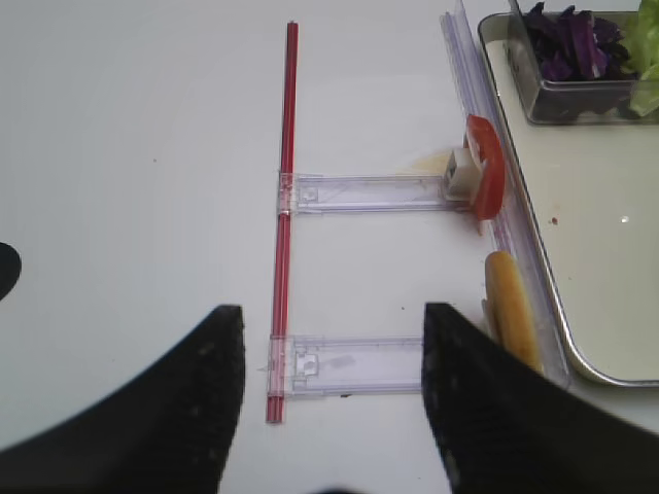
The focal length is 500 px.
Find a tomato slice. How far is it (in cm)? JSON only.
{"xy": [481, 134], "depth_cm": 35.5}
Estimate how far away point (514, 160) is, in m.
0.403
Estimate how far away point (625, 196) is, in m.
0.396
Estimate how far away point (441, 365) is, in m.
0.105
